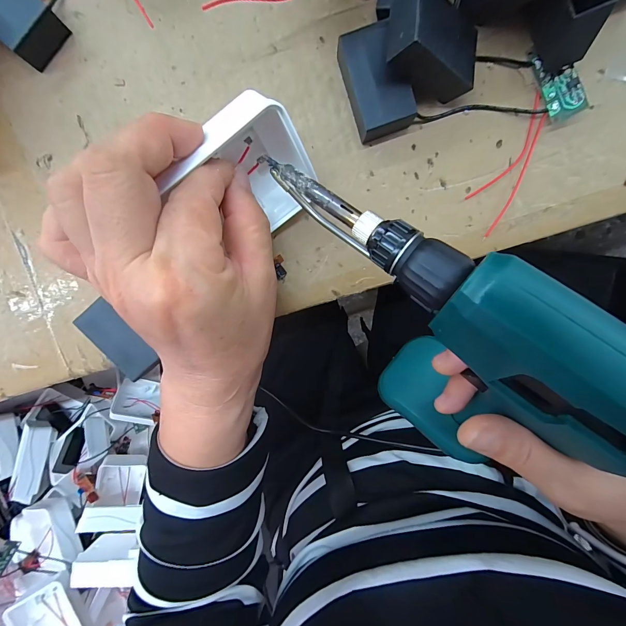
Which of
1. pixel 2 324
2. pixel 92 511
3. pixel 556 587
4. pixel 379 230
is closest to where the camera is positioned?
pixel 379 230

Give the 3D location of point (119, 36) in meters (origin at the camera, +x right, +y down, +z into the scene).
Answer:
(-0.107, -0.153, 0.170)

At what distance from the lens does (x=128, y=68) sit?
0.172 metres

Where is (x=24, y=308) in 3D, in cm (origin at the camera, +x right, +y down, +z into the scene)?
(-17.6, -0.3, 18.8)

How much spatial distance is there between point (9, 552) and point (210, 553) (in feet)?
1.209

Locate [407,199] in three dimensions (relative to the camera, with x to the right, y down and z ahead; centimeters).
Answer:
(5.6, -6.7, 18.3)

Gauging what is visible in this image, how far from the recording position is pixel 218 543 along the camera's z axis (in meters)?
0.197

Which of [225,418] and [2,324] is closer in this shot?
[225,418]

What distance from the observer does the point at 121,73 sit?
173 millimetres

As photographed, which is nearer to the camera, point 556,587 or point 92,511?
point 556,587

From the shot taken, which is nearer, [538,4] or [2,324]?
[538,4]

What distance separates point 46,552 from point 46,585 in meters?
0.057

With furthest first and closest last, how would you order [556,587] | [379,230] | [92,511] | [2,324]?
1. [92,511]
2. [2,324]
3. [556,587]
4. [379,230]

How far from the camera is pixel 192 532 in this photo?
0.621 ft

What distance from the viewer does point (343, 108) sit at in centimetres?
17.6

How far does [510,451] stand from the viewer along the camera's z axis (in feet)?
0.431

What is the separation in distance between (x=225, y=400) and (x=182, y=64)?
0.186 m

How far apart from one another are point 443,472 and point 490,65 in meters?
0.290

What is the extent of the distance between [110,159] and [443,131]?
17.0cm

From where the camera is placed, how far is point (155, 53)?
0.171m

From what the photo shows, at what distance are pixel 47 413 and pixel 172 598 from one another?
1.340 ft

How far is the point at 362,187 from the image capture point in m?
0.182

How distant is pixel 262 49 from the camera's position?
0.564 ft
